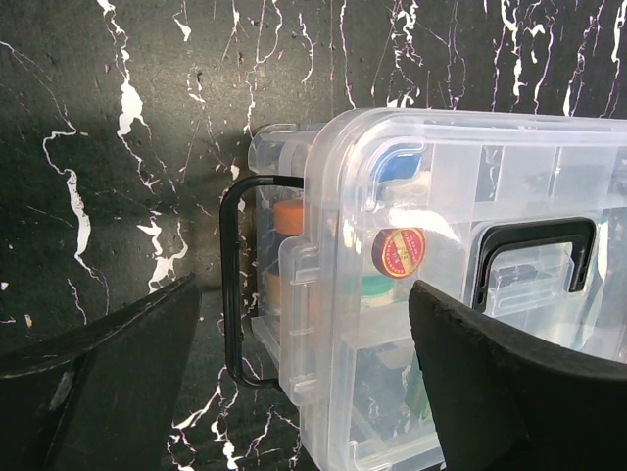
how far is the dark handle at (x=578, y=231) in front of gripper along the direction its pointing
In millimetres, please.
Close to 41 mm.
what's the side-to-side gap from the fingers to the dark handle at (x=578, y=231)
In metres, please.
Something like 0.133 m right.
